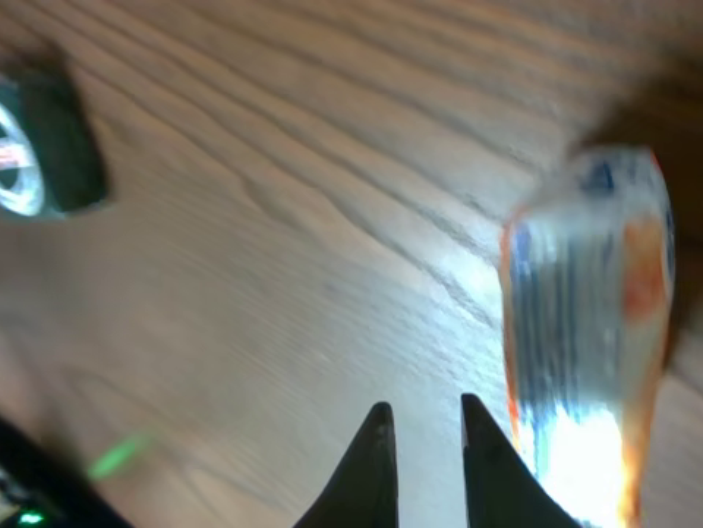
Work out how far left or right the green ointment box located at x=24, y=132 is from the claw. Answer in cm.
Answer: Left 17.1 cm.
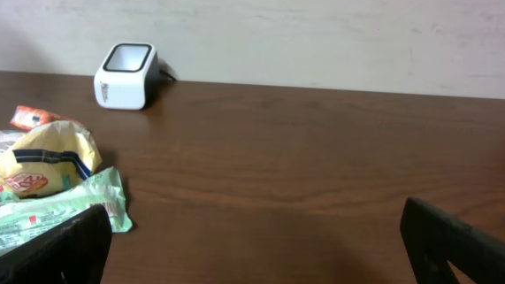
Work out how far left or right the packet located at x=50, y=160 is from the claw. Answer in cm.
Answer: Left 20.3 cm.
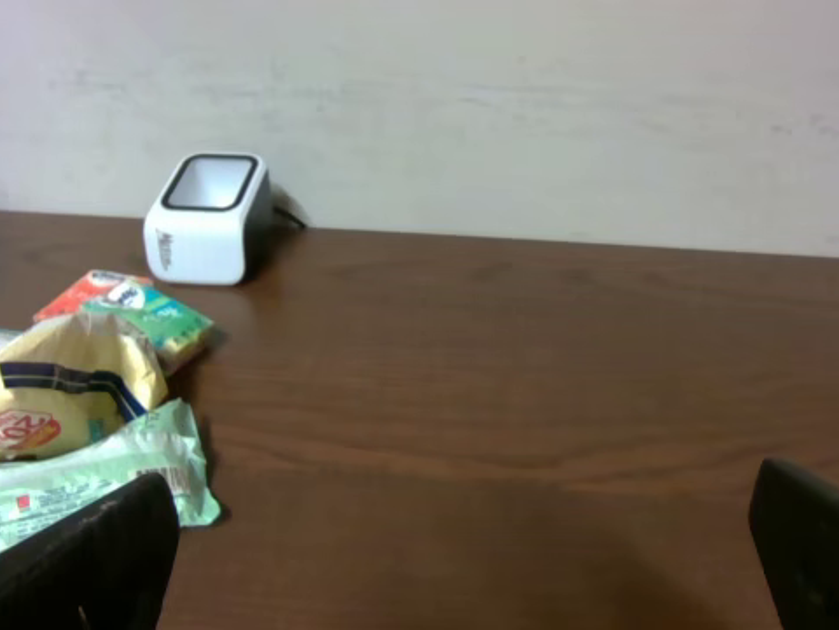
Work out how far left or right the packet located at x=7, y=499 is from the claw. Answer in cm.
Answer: Left 20.9 cm.
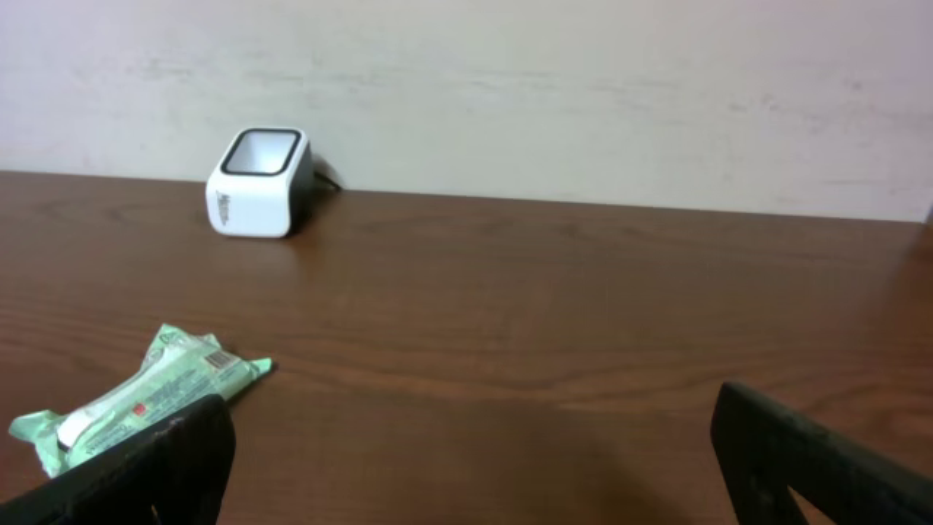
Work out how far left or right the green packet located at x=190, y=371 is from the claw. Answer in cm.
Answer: Left 17.1 cm.
